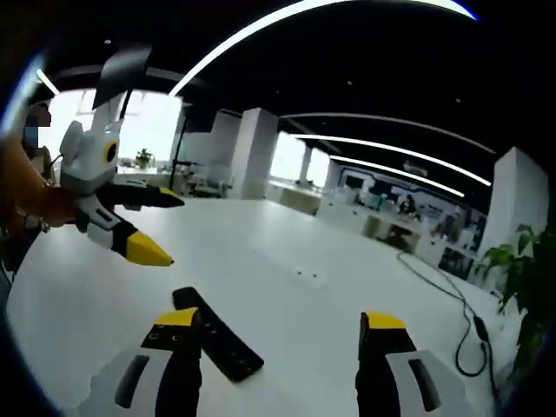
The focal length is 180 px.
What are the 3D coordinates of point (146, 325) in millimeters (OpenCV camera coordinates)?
(-158, 121, 151)

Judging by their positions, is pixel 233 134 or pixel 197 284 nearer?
pixel 197 284

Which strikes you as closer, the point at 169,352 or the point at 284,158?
the point at 169,352

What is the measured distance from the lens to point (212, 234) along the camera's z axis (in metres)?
0.464

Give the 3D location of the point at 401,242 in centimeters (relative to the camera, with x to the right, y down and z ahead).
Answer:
(251.9, 39.1, 317.0)

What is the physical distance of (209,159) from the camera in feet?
12.344

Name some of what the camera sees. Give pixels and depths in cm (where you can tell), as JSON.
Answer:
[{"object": "plant", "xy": [521, 269]}, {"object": "remote", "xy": [222, 344], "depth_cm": 16.1}]

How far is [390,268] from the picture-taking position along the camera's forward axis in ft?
1.618

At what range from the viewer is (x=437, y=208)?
3161mm

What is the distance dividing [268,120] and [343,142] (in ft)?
6.978

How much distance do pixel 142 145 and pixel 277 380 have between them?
12.855 feet

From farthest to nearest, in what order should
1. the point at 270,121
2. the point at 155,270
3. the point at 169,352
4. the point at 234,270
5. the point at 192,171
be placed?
1. the point at 270,121
2. the point at 192,171
3. the point at 234,270
4. the point at 155,270
5. the point at 169,352

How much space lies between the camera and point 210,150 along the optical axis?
3.714 meters

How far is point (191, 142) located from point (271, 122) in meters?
1.831

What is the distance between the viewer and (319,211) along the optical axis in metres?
2.784

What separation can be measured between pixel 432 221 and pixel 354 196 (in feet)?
4.522

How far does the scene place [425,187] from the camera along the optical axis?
344.3 cm

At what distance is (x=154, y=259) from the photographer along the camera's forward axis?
0.460 feet
